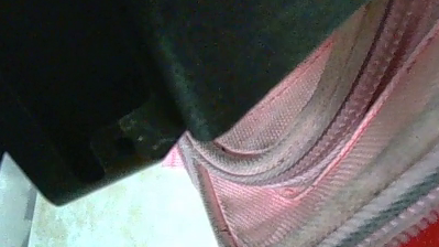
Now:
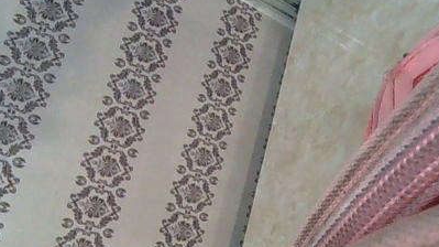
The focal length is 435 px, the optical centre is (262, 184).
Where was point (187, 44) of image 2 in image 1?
out of view
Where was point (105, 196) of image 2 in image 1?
out of view
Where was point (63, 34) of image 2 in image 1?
out of view
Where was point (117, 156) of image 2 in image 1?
out of view
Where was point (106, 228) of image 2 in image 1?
out of view
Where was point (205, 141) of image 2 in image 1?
out of view
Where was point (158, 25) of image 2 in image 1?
out of view
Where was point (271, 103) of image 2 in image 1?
out of view
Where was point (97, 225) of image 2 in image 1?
out of view
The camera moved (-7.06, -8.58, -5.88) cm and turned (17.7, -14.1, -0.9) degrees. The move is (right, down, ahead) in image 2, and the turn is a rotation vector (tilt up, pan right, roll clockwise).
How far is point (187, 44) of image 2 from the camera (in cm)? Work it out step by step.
In image 1: out of view, so can't triangulate
Depth ≈ 68.1 cm
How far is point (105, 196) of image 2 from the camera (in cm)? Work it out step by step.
In image 1: out of view, so can't triangulate
Depth ≈ 60.7 cm
